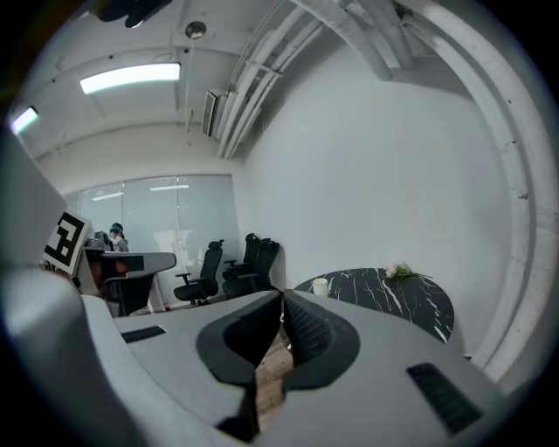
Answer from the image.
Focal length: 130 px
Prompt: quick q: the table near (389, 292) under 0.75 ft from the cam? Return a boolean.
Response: false

